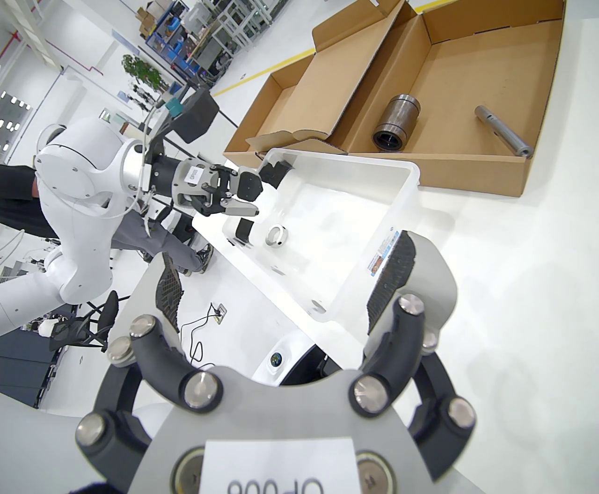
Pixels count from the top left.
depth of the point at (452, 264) Maybe 256 millimeters.
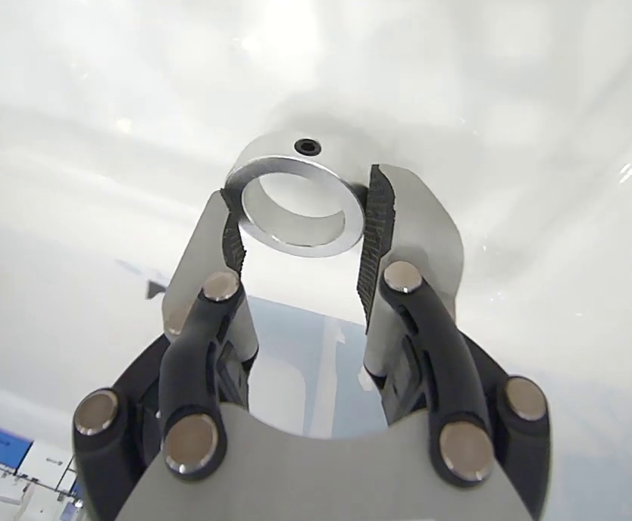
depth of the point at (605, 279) Maybe 154 millimeters.
